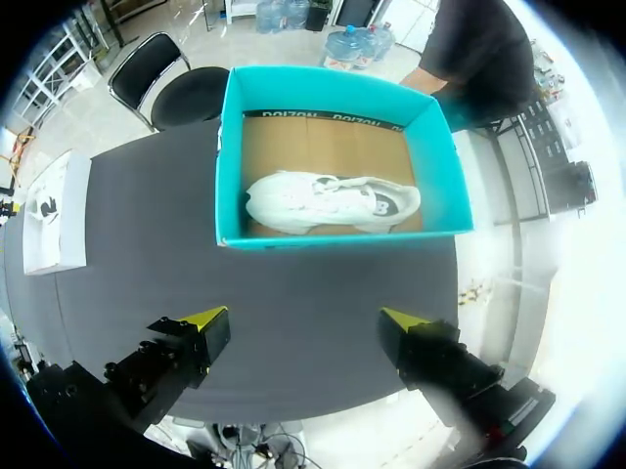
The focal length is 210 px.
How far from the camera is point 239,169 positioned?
345mm

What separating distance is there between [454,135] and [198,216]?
7.487 feet

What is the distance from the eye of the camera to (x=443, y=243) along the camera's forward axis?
441mm

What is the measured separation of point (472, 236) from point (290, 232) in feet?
6.13

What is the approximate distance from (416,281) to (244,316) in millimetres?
377

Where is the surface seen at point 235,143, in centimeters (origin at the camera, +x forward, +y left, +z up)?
(30.2, 11.7, 15.5)

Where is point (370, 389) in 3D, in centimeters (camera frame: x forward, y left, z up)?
(38.3, -15.4, -36.9)

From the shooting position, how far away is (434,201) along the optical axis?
376 millimetres

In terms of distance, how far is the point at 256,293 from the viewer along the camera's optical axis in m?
0.36

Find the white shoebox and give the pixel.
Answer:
(55,210)

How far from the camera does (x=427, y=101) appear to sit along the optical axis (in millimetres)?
308

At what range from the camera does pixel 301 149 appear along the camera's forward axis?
0.39 meters

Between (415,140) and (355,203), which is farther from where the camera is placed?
(415,140)

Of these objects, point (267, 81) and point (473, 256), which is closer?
point (267, 81)

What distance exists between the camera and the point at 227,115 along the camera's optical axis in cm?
23.4

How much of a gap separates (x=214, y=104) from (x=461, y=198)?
0.80 meters

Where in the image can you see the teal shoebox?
(337,235)

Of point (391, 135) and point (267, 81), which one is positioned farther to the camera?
point (391, 135)

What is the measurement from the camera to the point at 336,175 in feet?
1.31
